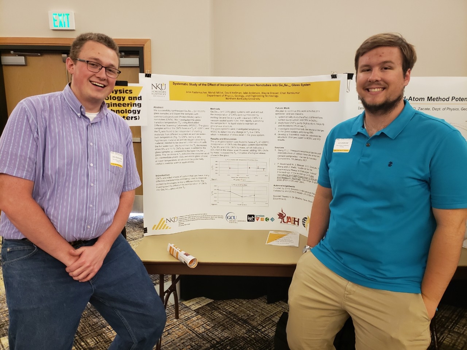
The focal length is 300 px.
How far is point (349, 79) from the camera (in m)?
1.615
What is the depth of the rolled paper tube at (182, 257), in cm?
143.7
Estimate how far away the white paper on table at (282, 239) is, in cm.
170.0
